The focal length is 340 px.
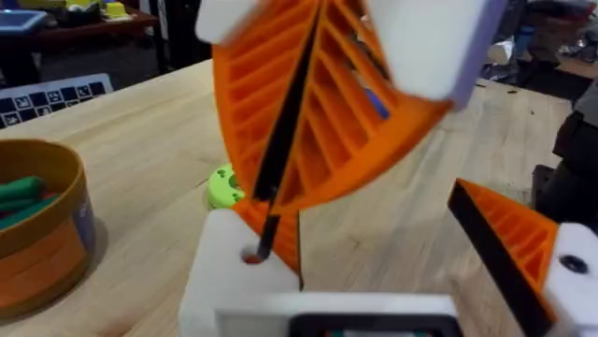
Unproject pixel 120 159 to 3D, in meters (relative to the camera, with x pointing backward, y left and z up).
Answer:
(-0.469, 0.243, 0.017)

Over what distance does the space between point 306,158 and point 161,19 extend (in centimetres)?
301.9

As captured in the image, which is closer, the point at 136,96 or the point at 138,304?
the point at 138,304

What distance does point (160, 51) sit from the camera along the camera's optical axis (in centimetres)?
279.0

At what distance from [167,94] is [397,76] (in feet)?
2.045

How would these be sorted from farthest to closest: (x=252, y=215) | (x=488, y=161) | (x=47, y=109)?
1. (x=47, y=109)
2. (x=488, y=161)
3. (x=252, y=215)

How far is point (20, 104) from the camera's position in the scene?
1272mm

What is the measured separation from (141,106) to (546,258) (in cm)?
61.3

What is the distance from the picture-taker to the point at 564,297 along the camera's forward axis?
0.124 metres

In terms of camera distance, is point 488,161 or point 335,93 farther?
point 488,161

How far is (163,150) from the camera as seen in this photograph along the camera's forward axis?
1.628 feet

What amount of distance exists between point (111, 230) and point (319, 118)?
33.1cm

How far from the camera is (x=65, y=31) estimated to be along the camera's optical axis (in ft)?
4.016

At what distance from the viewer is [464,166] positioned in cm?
53.1

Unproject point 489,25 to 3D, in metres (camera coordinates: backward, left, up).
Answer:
(-0.089, -0.051, 0.038)

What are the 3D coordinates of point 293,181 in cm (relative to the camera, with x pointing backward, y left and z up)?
(-12.8, 0.1, -0.3)

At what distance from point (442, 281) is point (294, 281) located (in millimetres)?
294

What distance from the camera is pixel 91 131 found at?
20.45 inches

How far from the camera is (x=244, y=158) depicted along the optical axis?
140 millimetres

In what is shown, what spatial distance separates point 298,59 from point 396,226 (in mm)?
326

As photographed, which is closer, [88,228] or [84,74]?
[88,228]

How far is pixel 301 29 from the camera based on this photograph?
0.123 meters

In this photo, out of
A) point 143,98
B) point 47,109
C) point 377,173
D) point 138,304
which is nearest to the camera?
point 377,173
